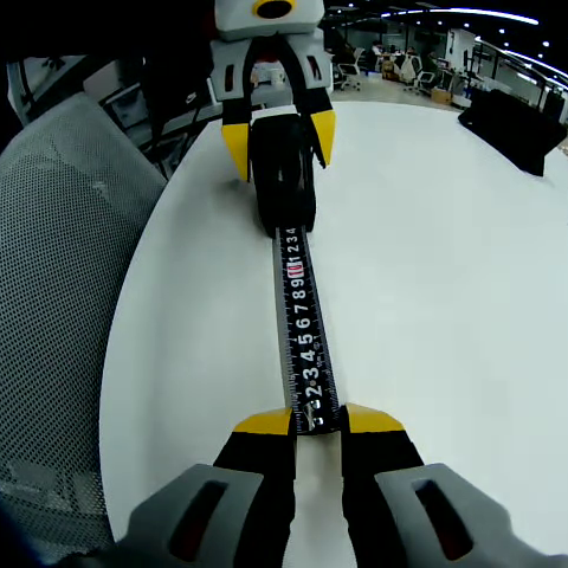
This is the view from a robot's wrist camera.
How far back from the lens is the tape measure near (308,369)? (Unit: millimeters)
129 millimetres
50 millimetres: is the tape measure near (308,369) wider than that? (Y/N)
N
